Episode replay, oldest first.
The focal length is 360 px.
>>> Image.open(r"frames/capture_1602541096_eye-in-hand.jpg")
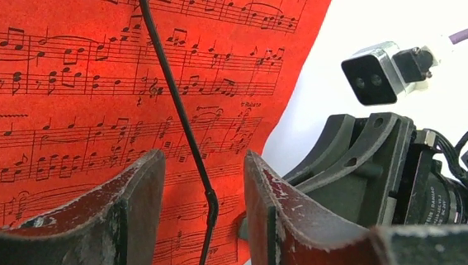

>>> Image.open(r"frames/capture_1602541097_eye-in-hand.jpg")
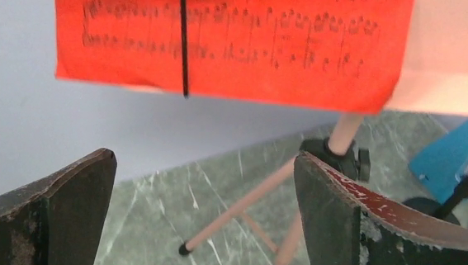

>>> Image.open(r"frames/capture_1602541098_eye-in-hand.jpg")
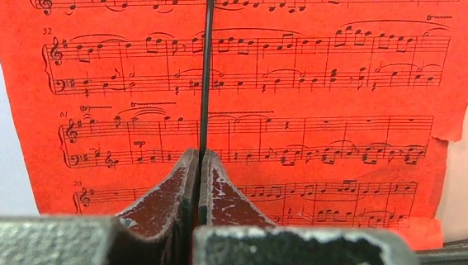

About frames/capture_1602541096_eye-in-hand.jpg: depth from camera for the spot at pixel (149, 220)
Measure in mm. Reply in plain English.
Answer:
Roughly 120 millimeters.
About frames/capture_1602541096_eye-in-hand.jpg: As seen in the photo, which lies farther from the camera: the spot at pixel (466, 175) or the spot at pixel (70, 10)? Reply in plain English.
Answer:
It's the spot at pixel (466, 175).
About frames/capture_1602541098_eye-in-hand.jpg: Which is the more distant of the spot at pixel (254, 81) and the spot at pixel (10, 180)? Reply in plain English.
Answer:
The spot at pixel (10, 180) is further.
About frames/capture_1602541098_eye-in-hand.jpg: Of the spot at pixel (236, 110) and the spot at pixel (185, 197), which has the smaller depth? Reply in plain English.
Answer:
The spot at pixel (185, 197) is closer.
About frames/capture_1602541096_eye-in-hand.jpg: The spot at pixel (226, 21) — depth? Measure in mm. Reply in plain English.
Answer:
The camera is 155 millimeters from the spot at pixel (226, 21).
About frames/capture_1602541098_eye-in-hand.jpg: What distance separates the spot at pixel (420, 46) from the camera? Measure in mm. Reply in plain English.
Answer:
I'd say 163 millimeters.
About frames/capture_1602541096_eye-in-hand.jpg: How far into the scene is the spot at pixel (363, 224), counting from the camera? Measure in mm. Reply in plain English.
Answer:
It's 226 millimeters away.
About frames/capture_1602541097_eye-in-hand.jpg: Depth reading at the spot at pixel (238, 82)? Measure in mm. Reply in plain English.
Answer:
Maybe 214 millimeters.
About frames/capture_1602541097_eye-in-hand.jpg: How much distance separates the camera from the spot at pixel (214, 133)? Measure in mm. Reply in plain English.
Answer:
Somewhere near 680 millimeters.
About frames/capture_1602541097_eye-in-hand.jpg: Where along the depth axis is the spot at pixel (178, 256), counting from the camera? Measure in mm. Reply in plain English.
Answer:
574 millimeters.
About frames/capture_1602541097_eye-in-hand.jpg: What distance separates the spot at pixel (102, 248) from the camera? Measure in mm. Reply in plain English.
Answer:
It's about 567 millimeters away.
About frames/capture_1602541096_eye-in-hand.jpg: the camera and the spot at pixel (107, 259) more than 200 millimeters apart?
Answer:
nope
